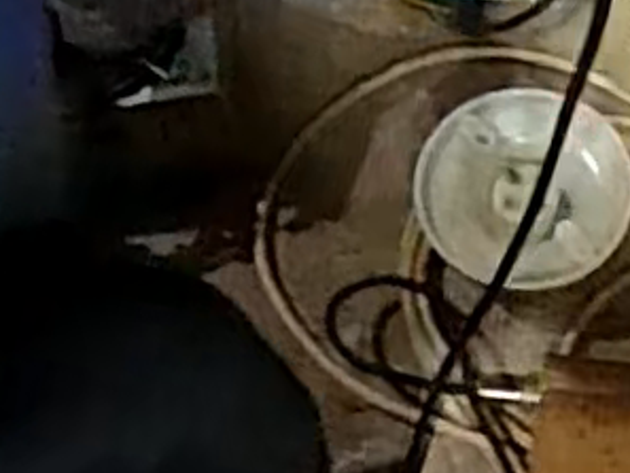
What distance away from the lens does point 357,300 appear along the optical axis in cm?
68.8

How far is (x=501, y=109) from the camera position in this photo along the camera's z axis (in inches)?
26.24

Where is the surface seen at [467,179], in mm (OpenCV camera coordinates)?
(76, -28, 658)

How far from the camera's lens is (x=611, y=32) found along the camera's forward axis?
0.662 metres

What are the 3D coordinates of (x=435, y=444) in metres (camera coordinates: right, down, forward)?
(0.059, 0.100, 0.643)

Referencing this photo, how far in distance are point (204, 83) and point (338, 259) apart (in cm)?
11.8

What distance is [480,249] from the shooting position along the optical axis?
0.645 m

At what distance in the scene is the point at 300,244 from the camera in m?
0.709

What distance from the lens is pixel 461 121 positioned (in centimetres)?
66.6

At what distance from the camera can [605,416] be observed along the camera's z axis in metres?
0.580

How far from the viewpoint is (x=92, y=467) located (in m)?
0.350

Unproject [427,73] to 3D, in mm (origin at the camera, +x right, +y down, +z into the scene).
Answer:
(63, -92, 739)

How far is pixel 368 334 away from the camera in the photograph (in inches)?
27.13
